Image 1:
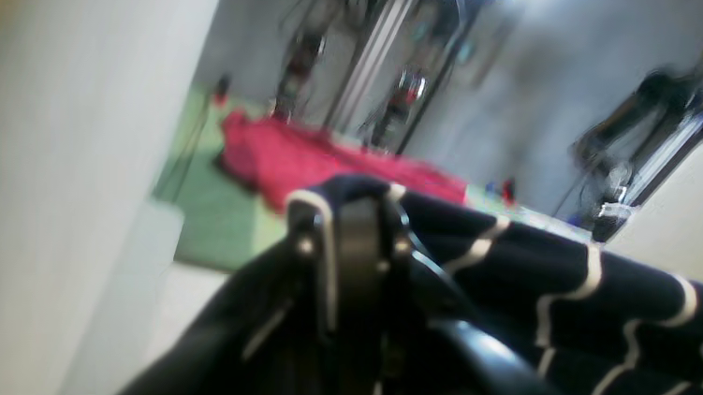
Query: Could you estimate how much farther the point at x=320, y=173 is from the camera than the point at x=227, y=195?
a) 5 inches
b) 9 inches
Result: b)
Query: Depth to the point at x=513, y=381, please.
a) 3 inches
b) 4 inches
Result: a)
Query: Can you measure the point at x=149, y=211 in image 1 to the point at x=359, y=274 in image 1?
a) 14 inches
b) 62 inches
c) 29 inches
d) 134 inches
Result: c)
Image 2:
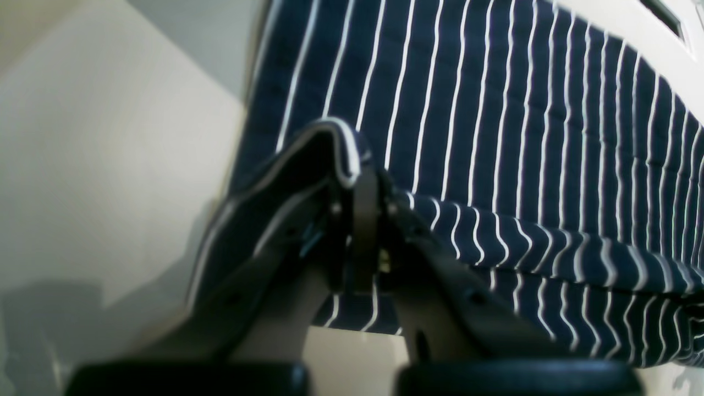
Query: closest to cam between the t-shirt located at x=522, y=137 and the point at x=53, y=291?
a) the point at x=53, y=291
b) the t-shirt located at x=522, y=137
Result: a)
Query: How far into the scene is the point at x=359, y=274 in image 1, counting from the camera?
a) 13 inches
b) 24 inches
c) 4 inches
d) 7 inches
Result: c)
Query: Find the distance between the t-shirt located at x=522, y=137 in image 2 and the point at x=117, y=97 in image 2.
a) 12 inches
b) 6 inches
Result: a)
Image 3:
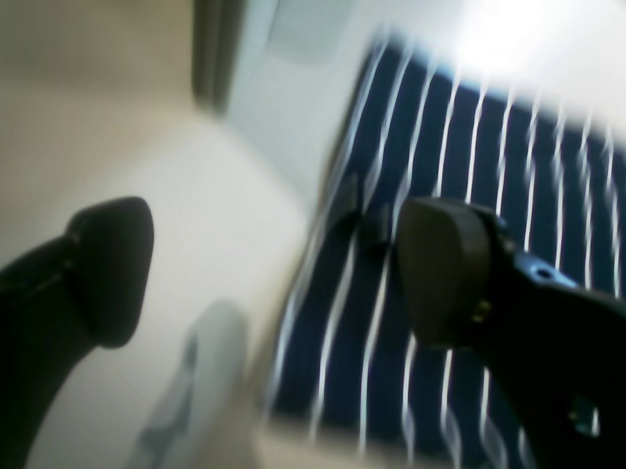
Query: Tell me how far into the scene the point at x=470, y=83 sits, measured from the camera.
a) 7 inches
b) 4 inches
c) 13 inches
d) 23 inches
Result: c)
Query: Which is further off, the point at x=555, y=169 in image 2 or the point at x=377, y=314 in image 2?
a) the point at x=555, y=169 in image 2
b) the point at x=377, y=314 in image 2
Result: a)
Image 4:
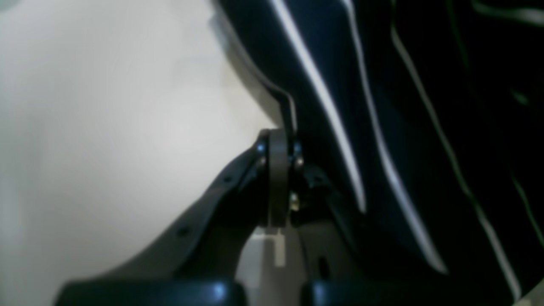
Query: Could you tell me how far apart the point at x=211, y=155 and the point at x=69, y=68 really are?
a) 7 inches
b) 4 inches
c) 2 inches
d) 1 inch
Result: b)
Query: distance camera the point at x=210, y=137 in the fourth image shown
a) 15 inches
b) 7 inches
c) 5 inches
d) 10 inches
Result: c)
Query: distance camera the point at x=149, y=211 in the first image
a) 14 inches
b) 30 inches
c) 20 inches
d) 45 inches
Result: b)
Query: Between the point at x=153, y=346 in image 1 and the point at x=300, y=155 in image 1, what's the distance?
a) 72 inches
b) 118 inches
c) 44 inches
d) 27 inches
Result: d)
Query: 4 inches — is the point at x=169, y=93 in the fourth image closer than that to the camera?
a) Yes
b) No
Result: b)
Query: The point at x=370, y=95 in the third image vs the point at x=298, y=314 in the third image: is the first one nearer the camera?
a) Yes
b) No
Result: b)
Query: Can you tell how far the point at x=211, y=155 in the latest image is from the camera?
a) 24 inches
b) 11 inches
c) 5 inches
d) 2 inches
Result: c)
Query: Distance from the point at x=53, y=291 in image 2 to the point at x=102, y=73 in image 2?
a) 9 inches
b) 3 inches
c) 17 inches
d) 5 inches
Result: d)
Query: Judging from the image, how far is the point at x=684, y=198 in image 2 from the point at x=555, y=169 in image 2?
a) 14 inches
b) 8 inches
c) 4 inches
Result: b)
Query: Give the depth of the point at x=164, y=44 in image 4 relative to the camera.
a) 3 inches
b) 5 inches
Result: b)
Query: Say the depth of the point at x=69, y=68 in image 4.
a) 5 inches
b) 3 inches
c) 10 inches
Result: a)
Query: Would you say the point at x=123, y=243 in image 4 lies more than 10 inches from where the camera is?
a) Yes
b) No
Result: b)
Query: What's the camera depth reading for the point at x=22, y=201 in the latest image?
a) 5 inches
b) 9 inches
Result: a)
